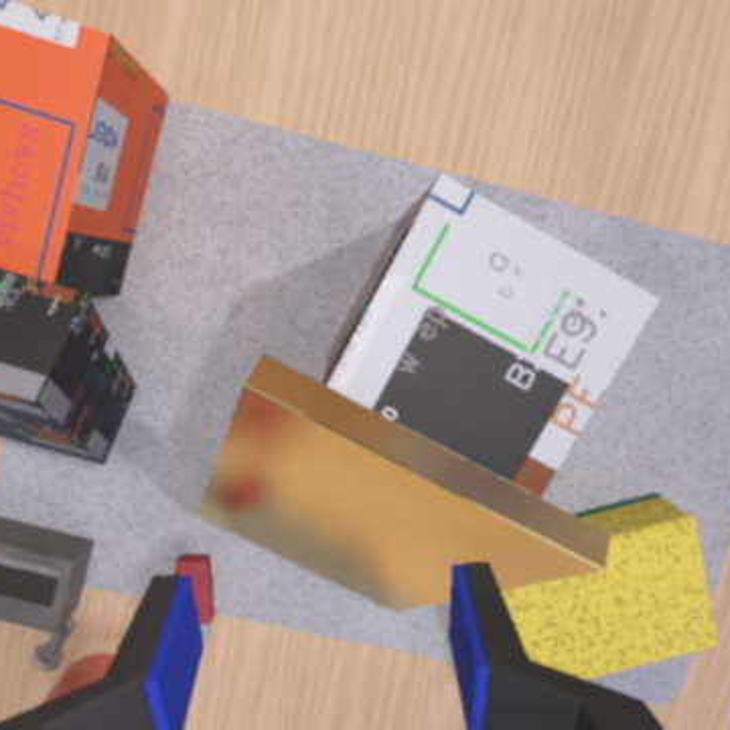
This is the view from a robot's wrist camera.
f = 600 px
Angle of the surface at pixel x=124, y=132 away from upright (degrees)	0
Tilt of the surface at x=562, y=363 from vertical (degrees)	90
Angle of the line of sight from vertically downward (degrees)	8
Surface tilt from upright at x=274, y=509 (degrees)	38
